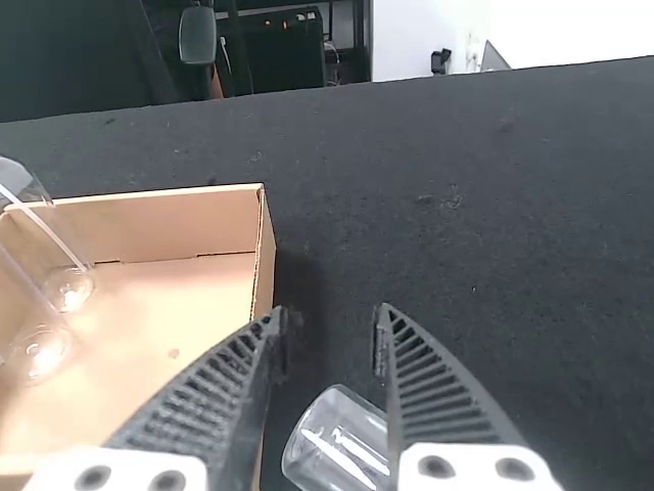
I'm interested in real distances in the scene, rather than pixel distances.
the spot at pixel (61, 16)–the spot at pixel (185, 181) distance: 44.2 cm.
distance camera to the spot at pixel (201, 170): 36.3 cm.
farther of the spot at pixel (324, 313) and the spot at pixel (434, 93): The spot at pixel (434, 93).
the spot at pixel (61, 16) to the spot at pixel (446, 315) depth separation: 37.5 cm.
